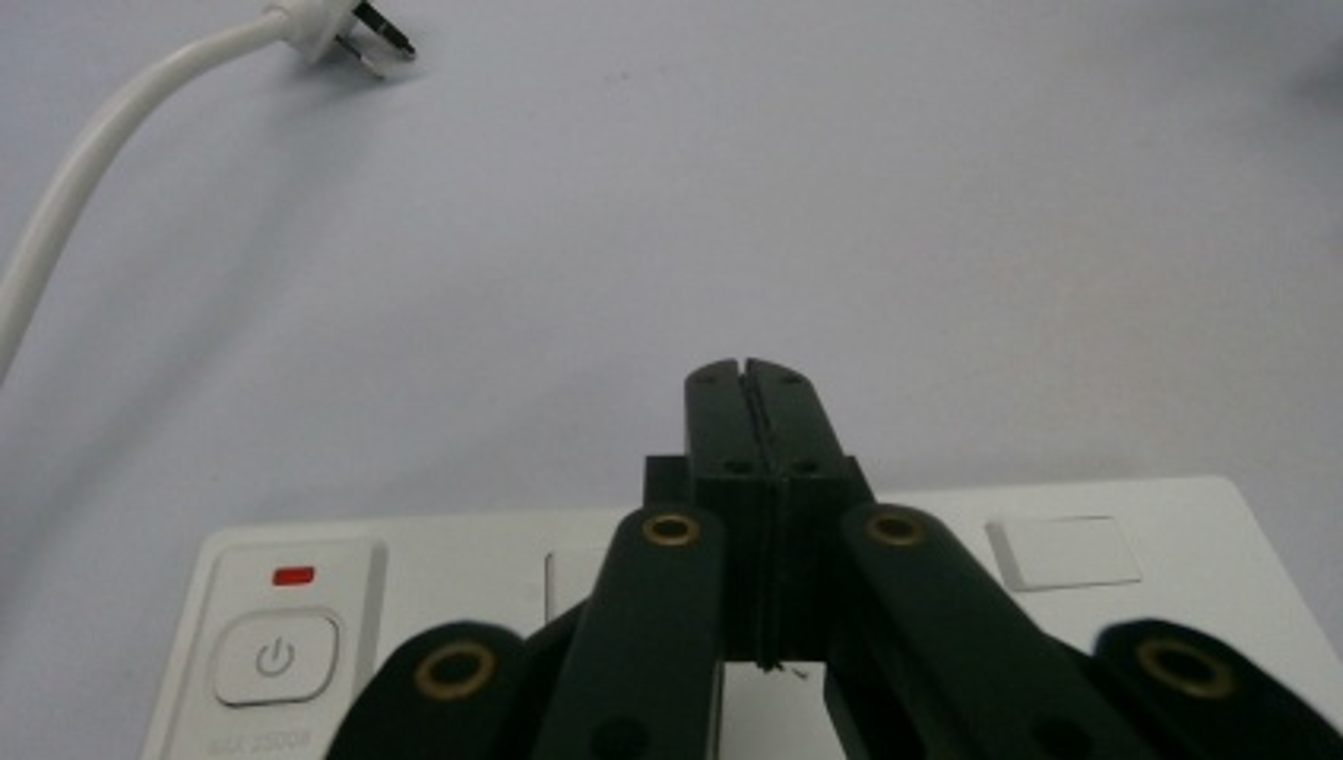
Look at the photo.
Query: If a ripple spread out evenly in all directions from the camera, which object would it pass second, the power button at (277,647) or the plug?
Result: the plug
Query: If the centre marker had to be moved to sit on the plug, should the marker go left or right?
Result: left
